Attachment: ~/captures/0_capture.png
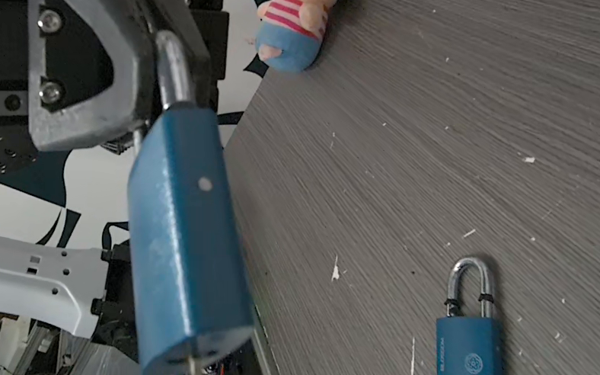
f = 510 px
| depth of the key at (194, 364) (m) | 0.09 |
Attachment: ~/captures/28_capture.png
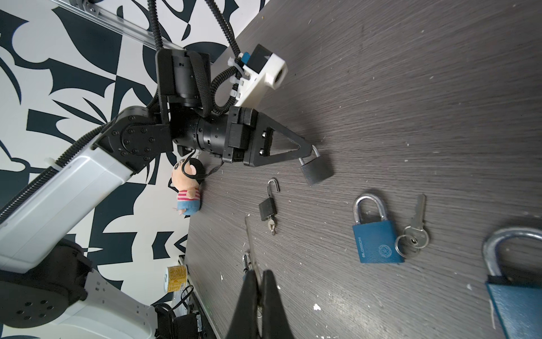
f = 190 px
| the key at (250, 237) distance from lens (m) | 0.37 |
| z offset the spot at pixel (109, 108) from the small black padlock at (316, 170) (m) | 0.38 |
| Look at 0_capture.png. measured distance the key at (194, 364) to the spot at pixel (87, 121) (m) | 0.07 |
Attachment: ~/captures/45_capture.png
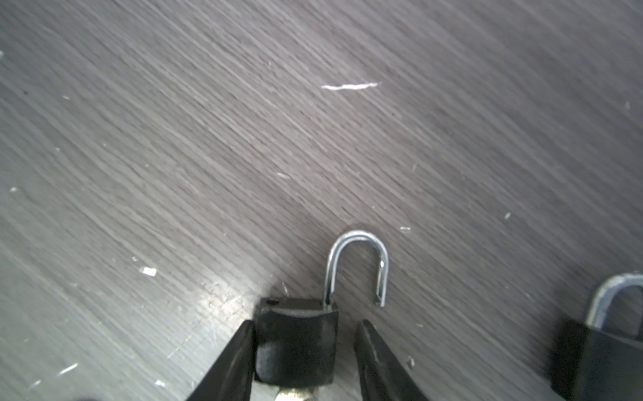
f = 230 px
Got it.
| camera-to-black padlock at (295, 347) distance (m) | 0.08 |
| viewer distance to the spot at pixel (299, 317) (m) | 0.08 |
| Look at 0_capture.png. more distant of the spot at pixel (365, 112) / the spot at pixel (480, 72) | spot at pixel (365, 112) |
